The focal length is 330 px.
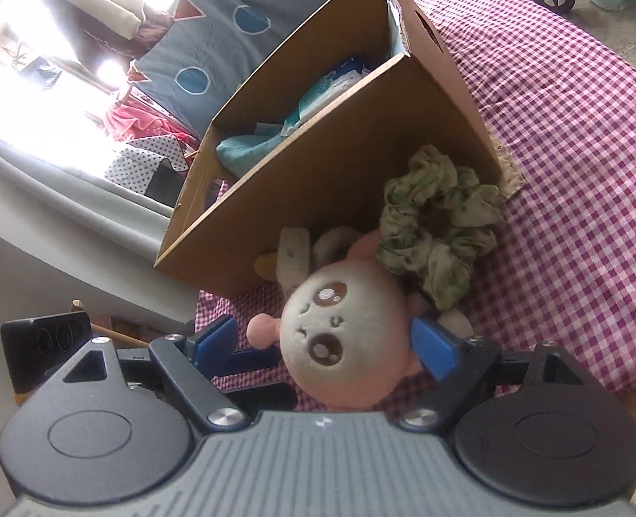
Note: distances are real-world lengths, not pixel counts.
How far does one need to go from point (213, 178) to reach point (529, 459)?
0.53m

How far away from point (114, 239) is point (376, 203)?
1.36 m

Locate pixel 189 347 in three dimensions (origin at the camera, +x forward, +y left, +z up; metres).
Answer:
(0.109, 0.045, -0.032)

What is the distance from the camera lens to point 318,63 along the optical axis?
1.405 feet

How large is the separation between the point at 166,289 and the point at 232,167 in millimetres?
1134

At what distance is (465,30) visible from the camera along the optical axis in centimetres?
30.7

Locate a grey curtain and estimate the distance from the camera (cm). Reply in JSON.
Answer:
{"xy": [74, 193], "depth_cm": 116.3}

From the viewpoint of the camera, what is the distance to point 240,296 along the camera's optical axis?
1.505 ft

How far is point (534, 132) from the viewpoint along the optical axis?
0.21m

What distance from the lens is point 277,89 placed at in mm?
472

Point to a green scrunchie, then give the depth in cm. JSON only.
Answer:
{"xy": [439, 220], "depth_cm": 20.0}

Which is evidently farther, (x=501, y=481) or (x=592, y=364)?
(x=592, y=364)

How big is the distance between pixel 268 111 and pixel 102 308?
1380 millimetres

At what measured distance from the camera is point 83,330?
211mm

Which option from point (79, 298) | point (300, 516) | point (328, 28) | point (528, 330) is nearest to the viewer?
point (300, 516)

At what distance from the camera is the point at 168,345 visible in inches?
3.89

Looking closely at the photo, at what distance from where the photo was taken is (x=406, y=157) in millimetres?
223

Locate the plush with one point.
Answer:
(345,331)

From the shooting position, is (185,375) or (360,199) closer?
(185,375)

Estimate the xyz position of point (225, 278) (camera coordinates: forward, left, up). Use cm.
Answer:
(41.0, 11.7, -2.5)
